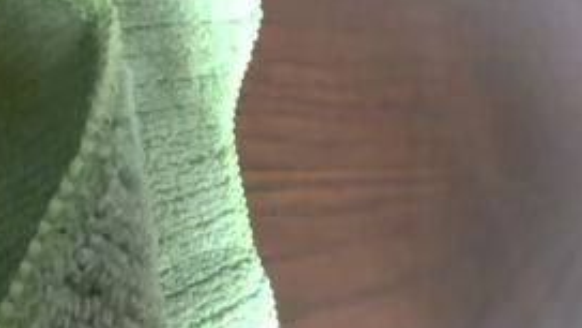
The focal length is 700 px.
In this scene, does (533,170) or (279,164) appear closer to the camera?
(279,164)

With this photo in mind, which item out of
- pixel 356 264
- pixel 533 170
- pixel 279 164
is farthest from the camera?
pixel 533 170

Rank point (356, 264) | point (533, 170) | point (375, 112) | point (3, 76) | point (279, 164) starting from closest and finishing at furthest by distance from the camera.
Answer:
1. point (3, 76)
2. point (279, 164)
3. point (356, 264)
4. point (375, 112)
5. point (533, 170)

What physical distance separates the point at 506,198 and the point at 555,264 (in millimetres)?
66

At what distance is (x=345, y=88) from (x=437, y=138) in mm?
64

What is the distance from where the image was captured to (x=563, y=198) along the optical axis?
398 mm

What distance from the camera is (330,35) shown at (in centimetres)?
23.2

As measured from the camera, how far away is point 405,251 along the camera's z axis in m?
0.254

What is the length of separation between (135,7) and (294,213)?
0.081 m

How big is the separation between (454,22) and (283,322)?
0.170 meters

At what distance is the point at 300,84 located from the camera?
0.708 ft

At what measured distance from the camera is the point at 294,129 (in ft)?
0.688

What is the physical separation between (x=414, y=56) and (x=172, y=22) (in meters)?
0.141

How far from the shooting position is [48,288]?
3.20 inches

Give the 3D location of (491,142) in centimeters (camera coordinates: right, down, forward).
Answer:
(8.7, -0.9, 32.7)

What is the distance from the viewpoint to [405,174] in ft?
0.855

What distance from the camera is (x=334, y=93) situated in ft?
0.752

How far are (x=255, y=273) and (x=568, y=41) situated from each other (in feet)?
1.048

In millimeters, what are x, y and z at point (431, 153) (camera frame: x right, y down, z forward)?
(52, -4, 278)

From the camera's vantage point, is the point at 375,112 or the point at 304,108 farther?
the point at 375,112

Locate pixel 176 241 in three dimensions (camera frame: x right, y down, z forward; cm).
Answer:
(-2.7, 1.8, 16.2)

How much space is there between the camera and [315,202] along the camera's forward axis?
0.214m
